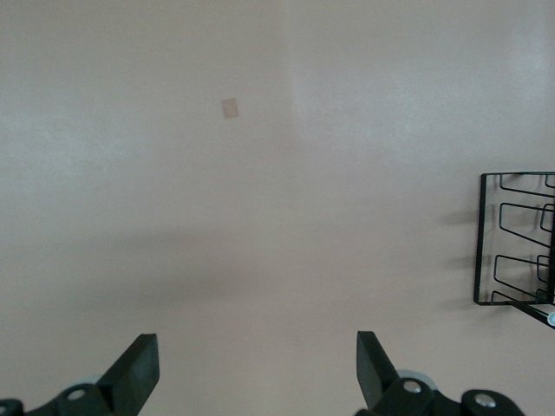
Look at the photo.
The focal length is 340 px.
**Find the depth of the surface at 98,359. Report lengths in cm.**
Around 58.9 centimetres.

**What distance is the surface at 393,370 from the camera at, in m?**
Around 0.117 metres.

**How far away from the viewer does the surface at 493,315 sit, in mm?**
Around 587 millimetres.

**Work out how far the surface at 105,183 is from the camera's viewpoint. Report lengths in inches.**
Around 21.6 inches.

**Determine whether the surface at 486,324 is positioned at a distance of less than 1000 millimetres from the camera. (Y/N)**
Y.

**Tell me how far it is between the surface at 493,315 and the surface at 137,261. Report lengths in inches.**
Around 24.6 inches.

